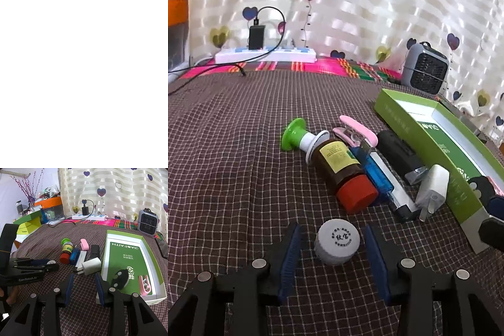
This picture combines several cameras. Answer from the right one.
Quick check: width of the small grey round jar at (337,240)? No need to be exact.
3cm.
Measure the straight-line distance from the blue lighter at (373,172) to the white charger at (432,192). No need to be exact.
5cm.
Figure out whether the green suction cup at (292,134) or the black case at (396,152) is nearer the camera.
The green suction cup.
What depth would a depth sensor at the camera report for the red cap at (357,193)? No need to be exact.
13cm.
